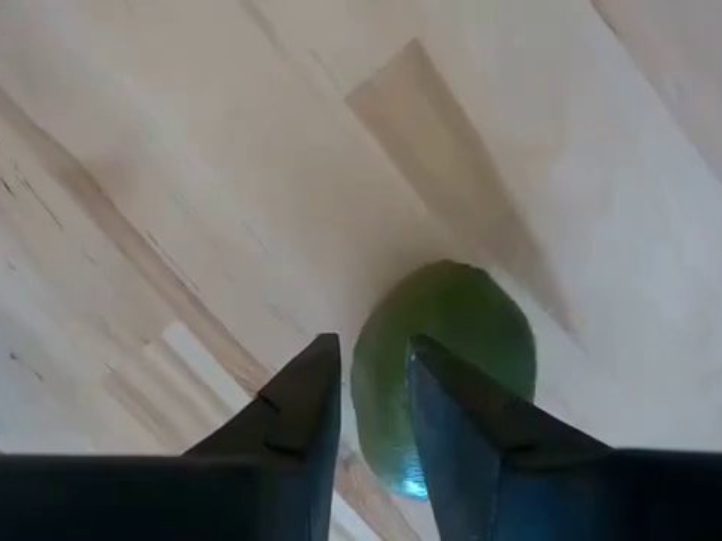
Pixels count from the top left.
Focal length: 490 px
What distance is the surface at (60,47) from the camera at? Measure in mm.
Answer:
approximately 155 millimeters
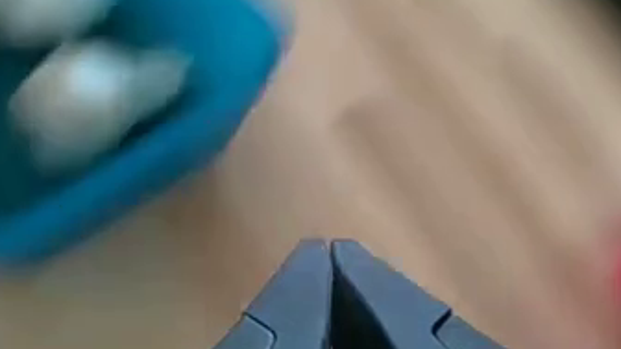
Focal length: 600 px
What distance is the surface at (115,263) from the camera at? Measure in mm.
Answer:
approximately 224 millimeters
